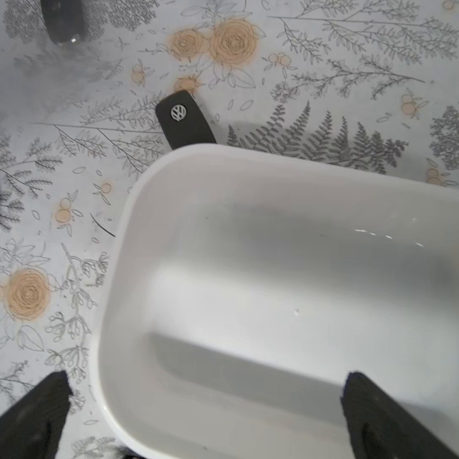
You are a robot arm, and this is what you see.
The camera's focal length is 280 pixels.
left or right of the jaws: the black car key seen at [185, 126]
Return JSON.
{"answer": "left"}
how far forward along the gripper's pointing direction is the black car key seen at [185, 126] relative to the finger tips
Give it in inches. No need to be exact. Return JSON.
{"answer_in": 7}
